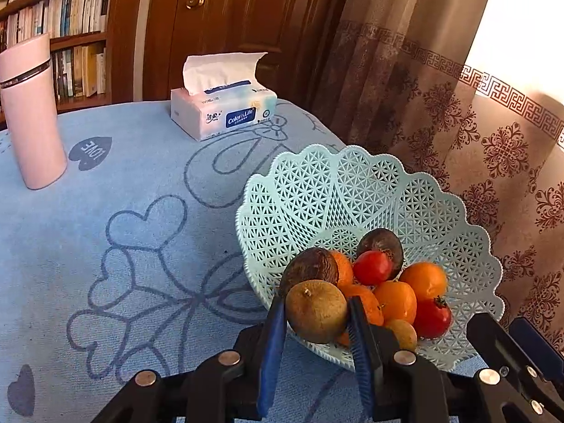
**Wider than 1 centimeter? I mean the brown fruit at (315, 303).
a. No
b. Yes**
b. Yes

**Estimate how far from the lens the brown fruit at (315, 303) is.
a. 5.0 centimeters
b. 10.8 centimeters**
b. 10.8 centimeters

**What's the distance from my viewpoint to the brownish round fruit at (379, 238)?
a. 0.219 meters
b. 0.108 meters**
a. 0.219 meters

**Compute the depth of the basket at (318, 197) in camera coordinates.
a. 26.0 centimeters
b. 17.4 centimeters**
a. 26.0 centimeters

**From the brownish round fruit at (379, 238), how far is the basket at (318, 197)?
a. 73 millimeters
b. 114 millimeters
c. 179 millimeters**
a. 73 millimeters

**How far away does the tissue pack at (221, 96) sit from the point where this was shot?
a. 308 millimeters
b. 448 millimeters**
a. 308 millimeters

